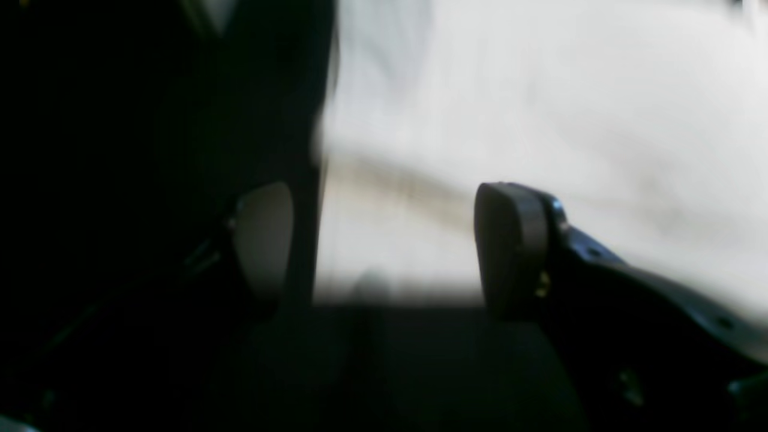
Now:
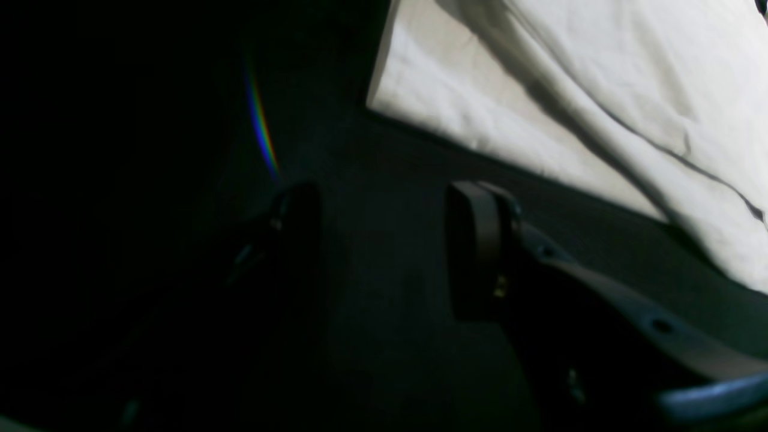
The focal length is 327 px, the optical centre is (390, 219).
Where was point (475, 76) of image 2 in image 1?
[415, 242]
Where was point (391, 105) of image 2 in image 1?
[342, 297]
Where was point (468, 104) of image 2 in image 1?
[414, 271]
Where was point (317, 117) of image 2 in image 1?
[280, 329]
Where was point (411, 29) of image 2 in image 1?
[347, 222]
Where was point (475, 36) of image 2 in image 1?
[407, 205]
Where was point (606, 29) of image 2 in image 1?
[540, 144]
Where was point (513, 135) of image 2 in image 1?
[465, 285]
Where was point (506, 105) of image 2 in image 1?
[452, 258]
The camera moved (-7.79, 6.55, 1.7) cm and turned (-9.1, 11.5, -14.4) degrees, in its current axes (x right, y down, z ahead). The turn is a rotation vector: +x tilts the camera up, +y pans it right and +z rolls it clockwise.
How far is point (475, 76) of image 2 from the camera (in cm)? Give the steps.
Match in image 1: (415, 242)
Lens distortion: small
Without the rotation = (415, 242) rotated by (9.1, -11.5, 14.4) degrees = (350, 188)
Shift in x = 350 − 475 = -125 px
Pixels from centre = 350 − 390 = -40 px
Depth = (focal length × move right − pixels from centre × move ahead) ÷ shift = (327 × (-7.79) − (-40) × 1.7) ÷ (-125) = (-2547.33 − (-68)) ÷ (-125) = -2479.33 ÷ (-125) = 19.8 cm
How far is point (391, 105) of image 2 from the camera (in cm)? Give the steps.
Match in image 1: (342, 297)
Lens distortion: small
Without the rotation = (342, 297) rotated by (9.1, -11.5, 14.4) degrees = (262, 224)
Shift in x = 262 − 391 = -129 px
Pixels from centre = 262 − 390 = -128 px
Depth = (focal length × move right − pixels from centre × move ahead) ÷ shift = (327 × (-7.79) − (-128) × 1.7) ÷ (-129) = (-2547.33 − (-217.6)) ÷ (-129) = -2329.73 ÷ (-129) = 18.1 cm
